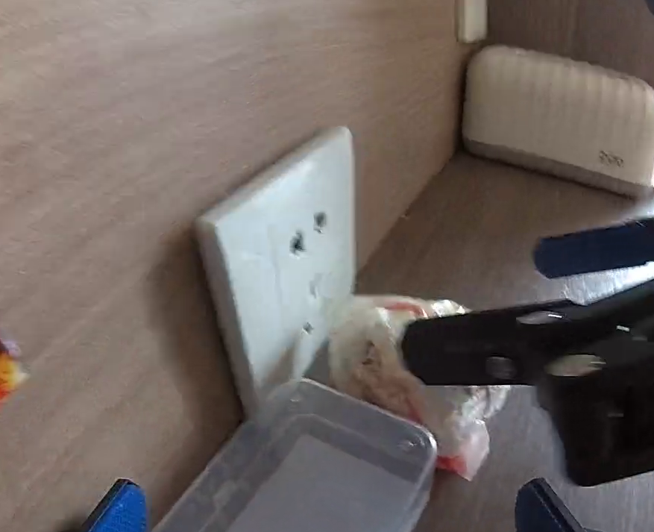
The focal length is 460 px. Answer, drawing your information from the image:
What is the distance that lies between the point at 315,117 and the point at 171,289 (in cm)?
8.5

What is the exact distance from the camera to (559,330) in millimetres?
95

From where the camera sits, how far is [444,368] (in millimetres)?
121

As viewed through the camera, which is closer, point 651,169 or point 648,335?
point 648,335

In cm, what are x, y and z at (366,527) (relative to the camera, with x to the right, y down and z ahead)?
(1.2, 7.6, 11.8)

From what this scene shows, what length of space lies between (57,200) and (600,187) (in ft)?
1.229

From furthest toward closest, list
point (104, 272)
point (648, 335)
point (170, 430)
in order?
point (170, 430) > point (104, 272) > point (648, 335)

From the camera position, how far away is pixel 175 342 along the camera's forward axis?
12.1 centimetres

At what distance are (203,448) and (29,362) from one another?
0.078 m

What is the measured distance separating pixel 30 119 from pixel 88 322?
1.83 inches

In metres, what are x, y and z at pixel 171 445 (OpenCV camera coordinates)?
(-0.048, 0.053, 0.125)

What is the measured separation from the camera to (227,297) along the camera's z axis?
12.5 cm

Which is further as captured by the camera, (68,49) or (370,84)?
(370,84)

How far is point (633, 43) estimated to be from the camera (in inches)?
12.84

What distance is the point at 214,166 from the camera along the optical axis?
0.122 m

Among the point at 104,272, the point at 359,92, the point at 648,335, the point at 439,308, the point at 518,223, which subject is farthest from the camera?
the point at 518,223

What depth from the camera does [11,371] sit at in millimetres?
74

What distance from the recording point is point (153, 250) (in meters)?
0.107

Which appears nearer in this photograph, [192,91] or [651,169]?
[192,91]

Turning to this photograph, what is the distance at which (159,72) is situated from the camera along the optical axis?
0.095 meters

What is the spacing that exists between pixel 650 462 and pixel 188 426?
0.414 feet

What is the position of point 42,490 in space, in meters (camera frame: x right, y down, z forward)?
(-0.067, 0.048, 0.082)
